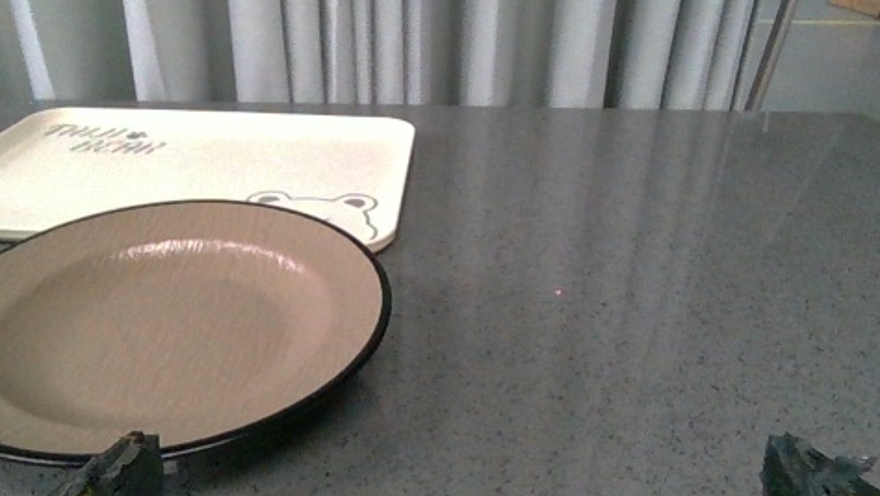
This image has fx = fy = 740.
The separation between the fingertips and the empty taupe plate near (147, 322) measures 12.6 inches.
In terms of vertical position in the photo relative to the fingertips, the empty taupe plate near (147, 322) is further up.
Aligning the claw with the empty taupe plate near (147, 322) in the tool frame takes 5.3 inches left and 5.5 inches down.
